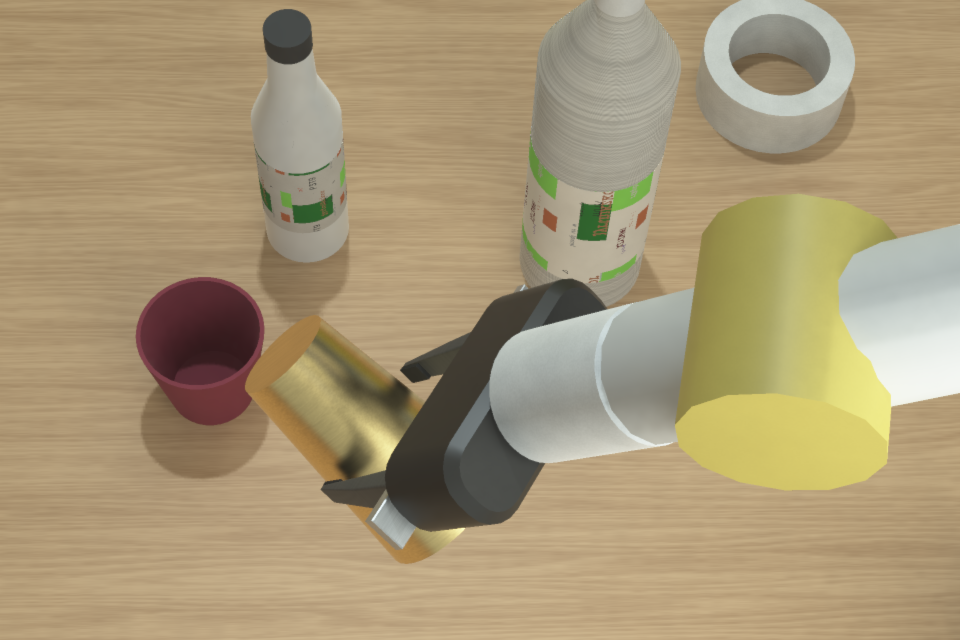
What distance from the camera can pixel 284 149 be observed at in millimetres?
1174

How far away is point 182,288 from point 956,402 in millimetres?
539

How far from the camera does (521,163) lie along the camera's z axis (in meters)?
1.34

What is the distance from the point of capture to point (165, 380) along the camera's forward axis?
1.16 metres

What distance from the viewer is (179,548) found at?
1.19 meters

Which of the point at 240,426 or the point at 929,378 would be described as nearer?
the point at 929,378

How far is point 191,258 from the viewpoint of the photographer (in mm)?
1295

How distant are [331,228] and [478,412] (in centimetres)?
57.4

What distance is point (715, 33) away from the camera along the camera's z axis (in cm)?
134.7

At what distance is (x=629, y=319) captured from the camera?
0.66 metres

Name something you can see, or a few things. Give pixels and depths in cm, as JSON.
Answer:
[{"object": "cup", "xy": [202, 346], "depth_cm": 124.9}]

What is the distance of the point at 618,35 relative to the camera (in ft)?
3.44

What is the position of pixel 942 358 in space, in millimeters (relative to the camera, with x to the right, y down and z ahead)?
(149, 12, 579)

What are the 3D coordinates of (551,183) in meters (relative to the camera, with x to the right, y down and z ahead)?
(0.046, -0.088, 1.161)

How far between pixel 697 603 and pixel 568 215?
26.8 cm

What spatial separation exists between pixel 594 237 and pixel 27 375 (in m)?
0.40

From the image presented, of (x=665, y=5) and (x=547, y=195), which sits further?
(x=665, y=5)

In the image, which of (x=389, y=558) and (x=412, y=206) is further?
(x=412, y=206)
